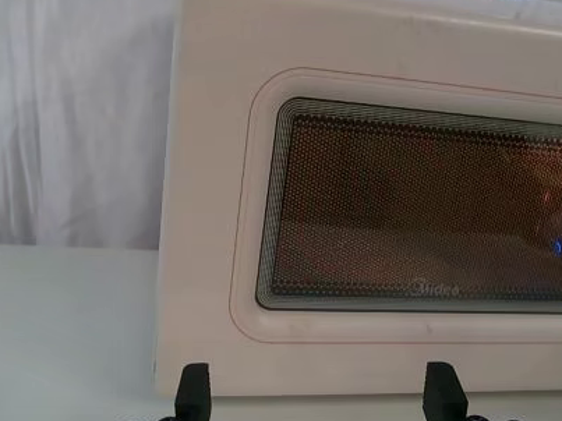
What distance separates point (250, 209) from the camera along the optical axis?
11.59 inches

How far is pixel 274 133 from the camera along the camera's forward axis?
0.28 m

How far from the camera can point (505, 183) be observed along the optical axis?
1.080 feet

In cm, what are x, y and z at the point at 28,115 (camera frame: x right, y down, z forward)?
(-26.1, -9.9, 57.0)

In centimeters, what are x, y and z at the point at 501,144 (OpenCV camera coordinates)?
(12.8, -3.9, 31.8)

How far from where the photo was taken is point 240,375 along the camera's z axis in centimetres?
33.0

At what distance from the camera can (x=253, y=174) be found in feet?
0.94

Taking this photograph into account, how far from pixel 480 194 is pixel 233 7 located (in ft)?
0.59

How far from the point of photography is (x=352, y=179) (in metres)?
0.31

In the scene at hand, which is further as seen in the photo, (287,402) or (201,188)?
(287,402)

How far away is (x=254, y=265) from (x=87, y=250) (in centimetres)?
30.3

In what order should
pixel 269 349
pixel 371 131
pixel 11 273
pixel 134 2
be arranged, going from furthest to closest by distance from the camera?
1. pixel 134 2
2. pixel 11 273
3. pixel 269 349
4. pixel 371 131

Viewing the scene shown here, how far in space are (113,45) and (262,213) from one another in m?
0.36

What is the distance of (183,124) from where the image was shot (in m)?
0.27

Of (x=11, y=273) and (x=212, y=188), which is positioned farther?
(x=11, y=273)

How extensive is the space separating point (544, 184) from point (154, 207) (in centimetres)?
41.9

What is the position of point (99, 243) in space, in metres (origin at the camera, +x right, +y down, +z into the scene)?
(-0.204, 0.037, 0.626)

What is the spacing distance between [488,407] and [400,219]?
152 mm

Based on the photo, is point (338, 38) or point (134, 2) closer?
point (338, 38)

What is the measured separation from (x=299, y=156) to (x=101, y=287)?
0.27 metres

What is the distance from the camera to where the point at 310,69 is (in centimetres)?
27.3

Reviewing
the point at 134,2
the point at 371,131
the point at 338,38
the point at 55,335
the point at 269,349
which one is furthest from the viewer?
the point at 134,2

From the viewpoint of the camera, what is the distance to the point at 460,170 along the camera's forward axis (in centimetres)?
32.0
